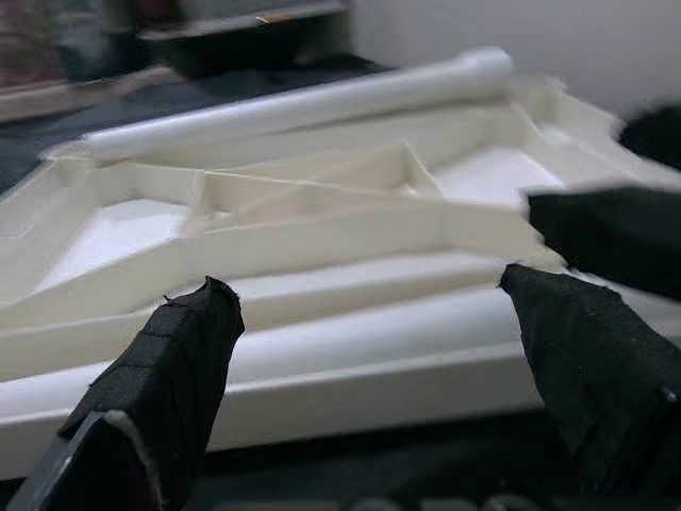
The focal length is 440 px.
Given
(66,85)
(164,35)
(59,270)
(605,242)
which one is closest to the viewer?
(605,242)

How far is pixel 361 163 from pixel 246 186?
90 millimetres

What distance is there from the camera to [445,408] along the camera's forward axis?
0.166 meters

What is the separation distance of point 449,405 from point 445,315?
34 mm

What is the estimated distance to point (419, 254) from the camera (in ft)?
0.875

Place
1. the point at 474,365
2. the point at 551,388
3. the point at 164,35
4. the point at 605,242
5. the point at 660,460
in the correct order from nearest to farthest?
the point at 660,460, the point at 551,388, the point at 605,242, the point at 474,365, the point at 164,35

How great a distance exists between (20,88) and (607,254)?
128.6 centimetres

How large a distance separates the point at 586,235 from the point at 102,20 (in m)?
1.217

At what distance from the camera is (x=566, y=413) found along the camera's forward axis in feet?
0.251

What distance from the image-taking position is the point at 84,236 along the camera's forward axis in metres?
0.357

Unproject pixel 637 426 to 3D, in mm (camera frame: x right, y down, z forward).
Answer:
(41, 23, 60)

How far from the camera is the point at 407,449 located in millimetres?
170

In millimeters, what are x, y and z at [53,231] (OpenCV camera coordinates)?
(-232, -21, 341)

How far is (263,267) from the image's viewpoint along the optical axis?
0.275 meters

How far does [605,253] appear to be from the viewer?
0.112m

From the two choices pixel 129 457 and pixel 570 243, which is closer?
pixel 129 457

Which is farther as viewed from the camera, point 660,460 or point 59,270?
point 59,270

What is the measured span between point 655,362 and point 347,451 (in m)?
0.136

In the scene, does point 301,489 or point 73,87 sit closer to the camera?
point 301,489

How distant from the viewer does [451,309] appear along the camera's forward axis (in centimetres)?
17.5

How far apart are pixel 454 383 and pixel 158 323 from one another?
11.6 centimetres

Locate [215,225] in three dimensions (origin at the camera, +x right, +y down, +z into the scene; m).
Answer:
(-0.084, -0.021, 0.281)

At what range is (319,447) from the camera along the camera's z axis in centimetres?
17.7
